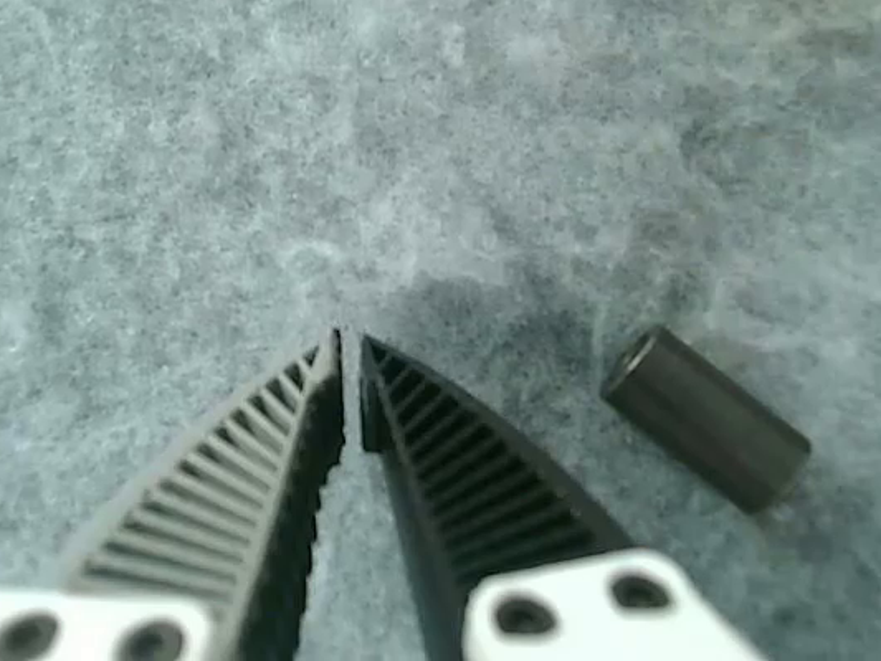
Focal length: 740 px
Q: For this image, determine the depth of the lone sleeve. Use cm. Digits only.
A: 13
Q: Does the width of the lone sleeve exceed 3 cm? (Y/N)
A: N.
